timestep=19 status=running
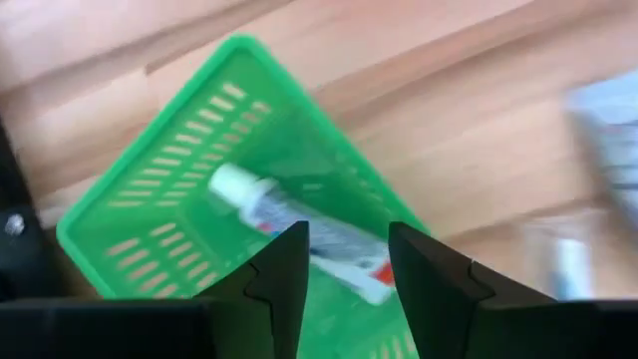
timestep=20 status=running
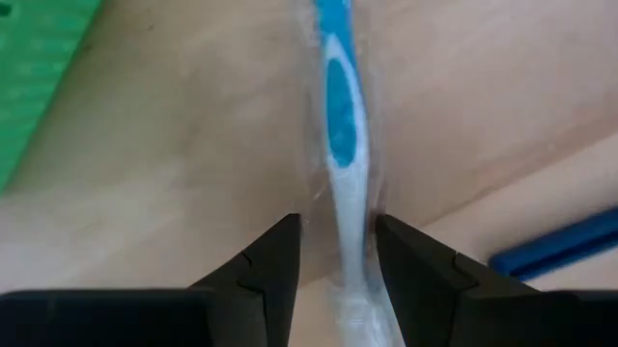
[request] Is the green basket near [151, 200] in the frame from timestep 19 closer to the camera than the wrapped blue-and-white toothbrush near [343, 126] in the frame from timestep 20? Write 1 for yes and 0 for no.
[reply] 0
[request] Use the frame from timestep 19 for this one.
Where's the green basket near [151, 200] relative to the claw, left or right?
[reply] left
